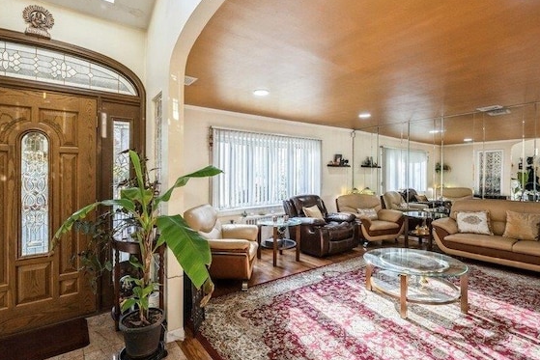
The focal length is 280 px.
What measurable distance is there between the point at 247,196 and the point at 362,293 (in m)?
2.49

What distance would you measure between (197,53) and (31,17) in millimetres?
1385

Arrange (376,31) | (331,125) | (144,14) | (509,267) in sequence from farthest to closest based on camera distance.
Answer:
(331,125) → (509,267) → (144,14) → (376,31)

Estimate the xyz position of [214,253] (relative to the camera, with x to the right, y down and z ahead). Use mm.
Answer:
(-637, 844, 3214)

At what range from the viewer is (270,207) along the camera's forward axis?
5.29m

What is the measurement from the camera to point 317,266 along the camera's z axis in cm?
412

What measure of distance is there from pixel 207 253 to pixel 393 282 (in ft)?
9.36

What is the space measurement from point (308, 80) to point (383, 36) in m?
1.11

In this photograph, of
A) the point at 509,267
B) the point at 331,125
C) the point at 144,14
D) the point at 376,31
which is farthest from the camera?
the point at 331,125

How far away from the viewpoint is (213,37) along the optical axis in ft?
7.00

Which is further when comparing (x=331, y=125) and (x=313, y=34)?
(x=331, y=125)

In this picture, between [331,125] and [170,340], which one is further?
[331,125]

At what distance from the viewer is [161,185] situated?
2.34 m

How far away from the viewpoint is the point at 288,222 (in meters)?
4.36

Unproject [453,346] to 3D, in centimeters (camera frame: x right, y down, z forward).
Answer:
(146, 133, 228)

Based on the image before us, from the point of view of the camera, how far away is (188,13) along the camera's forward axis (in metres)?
1.72

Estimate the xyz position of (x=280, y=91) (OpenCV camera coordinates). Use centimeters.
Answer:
(13, -113, 354)

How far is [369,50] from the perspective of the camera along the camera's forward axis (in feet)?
7.82

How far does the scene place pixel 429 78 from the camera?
3.10 metres

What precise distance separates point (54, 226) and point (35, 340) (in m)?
0.92

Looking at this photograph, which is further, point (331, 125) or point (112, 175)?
point (331, 125)

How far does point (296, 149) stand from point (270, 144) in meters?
0.69

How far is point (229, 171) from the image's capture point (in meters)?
4.72
